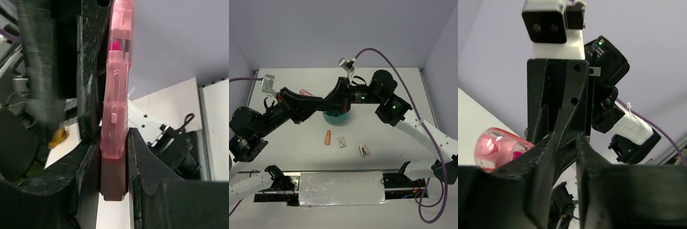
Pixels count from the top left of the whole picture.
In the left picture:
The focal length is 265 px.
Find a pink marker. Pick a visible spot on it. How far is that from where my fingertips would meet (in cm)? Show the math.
Where the fingertips would meet: pixel (114, 133), depth ≈ 14.9 cm
Pink marker: pixel (119, 75), depth ≈ 12.9 cm
Forward = object depth - fingertip depth = 12.9 - 14.9 = -2.0 cm
Right of the fingertips ≈ 0.3 cm
Down from the fingertips ≈ -3.1 cm
Total distance = √(forward² + right² + down²) = √((-2.0)² + 0.3² + (-3.1)²) = 3.7 cm
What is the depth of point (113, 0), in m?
0.150
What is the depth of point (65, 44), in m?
0.154
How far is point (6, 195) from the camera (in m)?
0.037
